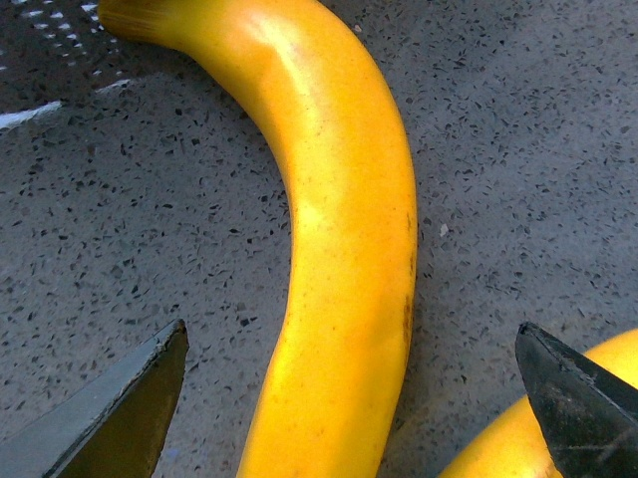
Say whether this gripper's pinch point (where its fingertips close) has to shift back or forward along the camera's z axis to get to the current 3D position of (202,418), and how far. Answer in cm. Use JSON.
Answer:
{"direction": "forward", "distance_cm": 1.8}

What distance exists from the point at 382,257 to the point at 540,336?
0.134ft

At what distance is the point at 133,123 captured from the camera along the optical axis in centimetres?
12.7

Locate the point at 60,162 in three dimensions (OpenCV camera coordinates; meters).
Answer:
(-0.080, -0.025, 0.122)

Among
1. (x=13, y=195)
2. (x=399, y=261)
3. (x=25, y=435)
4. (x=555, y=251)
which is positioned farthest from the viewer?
(x=555, y=251)

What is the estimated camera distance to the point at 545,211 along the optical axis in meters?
0.15

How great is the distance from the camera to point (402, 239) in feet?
0.32

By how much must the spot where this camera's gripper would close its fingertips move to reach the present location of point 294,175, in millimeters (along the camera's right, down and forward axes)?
(-14, -40, 3)

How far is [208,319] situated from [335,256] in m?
0.05

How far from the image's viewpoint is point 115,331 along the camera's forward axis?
0.12 m

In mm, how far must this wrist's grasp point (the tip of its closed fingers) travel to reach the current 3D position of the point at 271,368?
22

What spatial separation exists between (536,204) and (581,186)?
0.069 ft

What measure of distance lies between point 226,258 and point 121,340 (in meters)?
0.04

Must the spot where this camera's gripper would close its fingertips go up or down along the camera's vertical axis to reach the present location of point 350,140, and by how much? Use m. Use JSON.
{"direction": "up", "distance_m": 0.048}

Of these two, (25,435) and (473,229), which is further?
(473,229)

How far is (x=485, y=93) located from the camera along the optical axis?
0.15 m

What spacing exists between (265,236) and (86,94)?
0.07 metres

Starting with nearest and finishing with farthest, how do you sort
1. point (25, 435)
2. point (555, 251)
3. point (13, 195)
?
1. point (25, 435)
2. point (13, 195)
3. point (555, 251)

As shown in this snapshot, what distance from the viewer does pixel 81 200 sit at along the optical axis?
0.398 feet

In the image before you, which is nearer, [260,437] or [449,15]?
[260,437]

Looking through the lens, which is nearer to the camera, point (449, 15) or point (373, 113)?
point (373, 113)

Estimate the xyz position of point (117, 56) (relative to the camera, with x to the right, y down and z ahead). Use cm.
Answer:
(-6.6, -6.1, 12.9)

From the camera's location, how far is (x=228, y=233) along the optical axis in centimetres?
12.7

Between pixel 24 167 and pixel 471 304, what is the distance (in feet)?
0.49

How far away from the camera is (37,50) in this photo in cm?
12.5

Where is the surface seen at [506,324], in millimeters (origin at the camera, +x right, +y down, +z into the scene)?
(66, 28, 138)

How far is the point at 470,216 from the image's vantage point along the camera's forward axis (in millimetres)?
141
